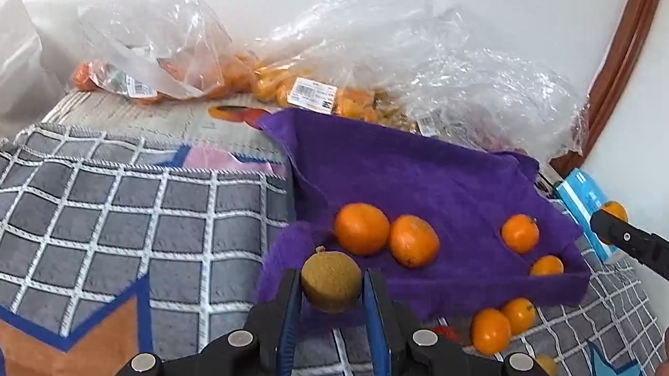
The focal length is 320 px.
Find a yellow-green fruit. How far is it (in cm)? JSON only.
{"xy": [331, 277], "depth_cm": 11.1}
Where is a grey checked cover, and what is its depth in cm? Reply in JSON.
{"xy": [122, 228], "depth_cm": 19.2}
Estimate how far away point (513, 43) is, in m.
0.465
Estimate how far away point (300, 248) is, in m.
0.179
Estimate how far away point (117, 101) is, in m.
0.303
